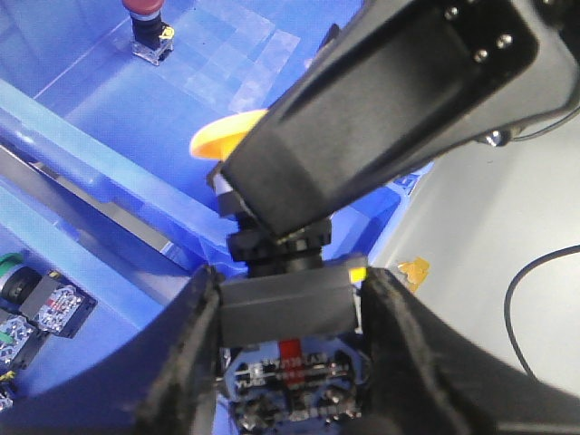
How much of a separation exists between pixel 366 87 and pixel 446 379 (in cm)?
5.8

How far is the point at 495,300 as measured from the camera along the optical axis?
1154mm

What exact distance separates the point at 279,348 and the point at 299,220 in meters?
0.04

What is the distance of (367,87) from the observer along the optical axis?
0.313ft

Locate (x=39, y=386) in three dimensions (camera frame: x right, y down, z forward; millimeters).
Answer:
(-194, 146, 346)

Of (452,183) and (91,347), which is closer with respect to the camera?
(91,347)

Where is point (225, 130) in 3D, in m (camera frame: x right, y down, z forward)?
(-0.020, -0.020, 0.134)

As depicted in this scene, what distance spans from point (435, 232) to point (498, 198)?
0.22 m

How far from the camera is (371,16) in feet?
0.30

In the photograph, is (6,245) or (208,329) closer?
(208,329)

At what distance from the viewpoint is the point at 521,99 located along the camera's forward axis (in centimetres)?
9.3

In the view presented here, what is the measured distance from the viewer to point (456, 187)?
51.39 inches

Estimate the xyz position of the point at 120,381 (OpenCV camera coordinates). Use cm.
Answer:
(-2.6, 2.9, 6.9)

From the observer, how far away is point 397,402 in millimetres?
93

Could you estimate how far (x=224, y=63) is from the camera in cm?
50.1

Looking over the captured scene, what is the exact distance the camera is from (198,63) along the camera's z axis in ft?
1.63

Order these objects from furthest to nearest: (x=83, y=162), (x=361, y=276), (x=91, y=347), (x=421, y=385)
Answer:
(x=91, y=347), (x=83, y=162), (x=361, y=276), (x=421, y=385)

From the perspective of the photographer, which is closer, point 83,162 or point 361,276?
point 361,276

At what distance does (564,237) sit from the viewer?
1.22 m

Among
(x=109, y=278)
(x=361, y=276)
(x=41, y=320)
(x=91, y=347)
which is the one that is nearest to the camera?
(x=361, y=276)

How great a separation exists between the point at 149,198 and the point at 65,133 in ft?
0.22

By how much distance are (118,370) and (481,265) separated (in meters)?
1.26
